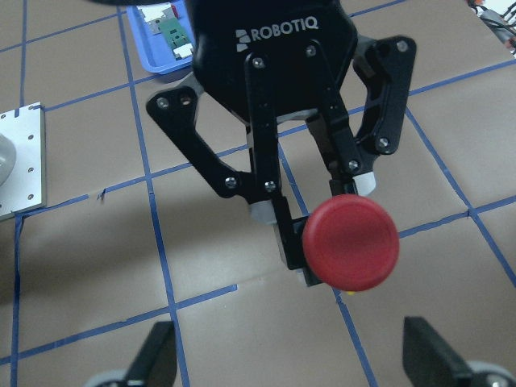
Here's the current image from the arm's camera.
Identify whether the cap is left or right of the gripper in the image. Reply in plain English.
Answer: Right, as far as I can tell.
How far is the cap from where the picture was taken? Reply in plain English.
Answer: Approximately 156 millimetres.
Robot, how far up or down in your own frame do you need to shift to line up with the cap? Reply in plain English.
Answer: Estimate: 37 millimetres up.
